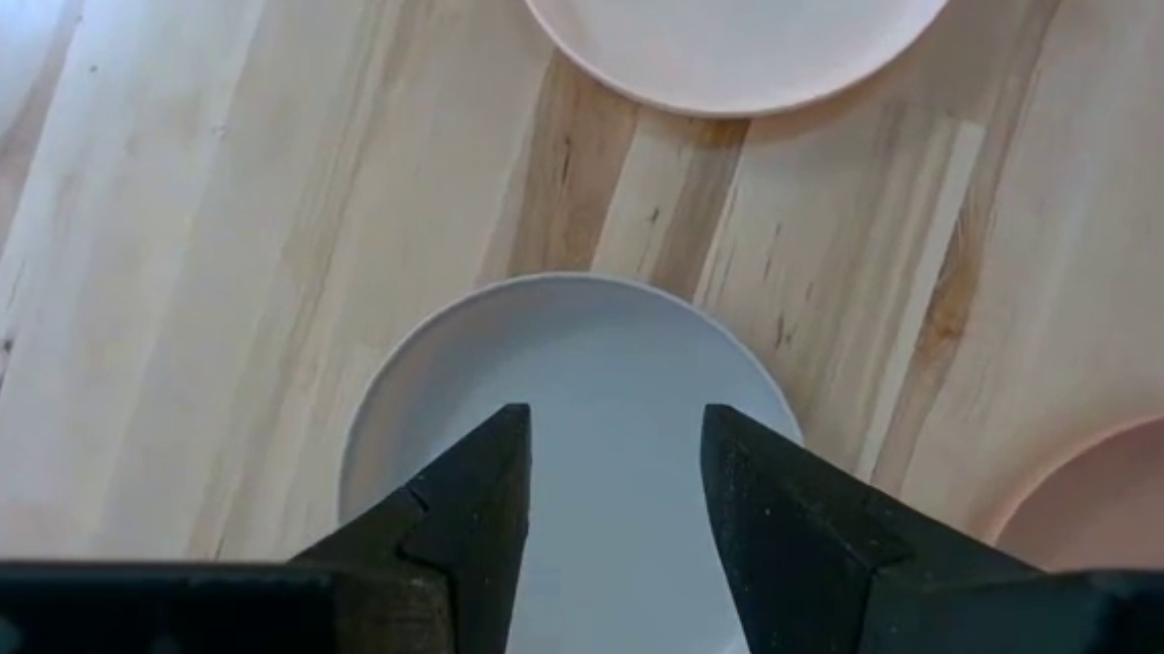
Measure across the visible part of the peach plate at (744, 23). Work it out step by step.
Real size ≈ 14.3 cm
Opposite edges: (547, 33), (921, 33)
Apparent size = 921 - 547 = 374 px
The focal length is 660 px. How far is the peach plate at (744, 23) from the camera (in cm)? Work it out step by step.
Depth = focal length × real size / apparent size = 660 × 14.3 / 374 = 25.2 cm
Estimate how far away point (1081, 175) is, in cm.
25.4
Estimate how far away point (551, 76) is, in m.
0.280
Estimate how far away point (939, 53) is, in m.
0.261
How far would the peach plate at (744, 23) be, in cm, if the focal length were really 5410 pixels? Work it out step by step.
Depth = focal length × real size / apparent size = 5410 × 14.3 / 374 = 206.9 cm
